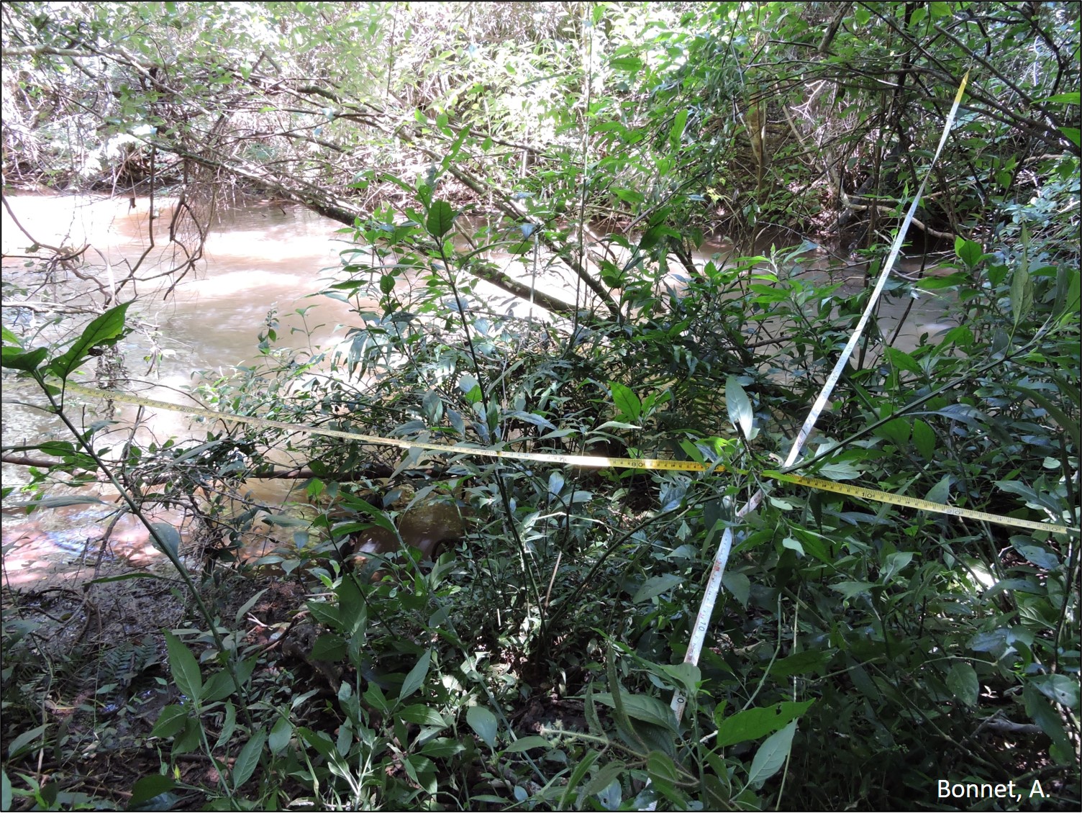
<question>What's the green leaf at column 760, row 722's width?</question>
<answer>28 mm.</answer>
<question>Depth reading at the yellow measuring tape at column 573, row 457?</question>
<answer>1045 mm.</answer>
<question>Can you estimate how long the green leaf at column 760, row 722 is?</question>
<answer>100 mm.</answer>
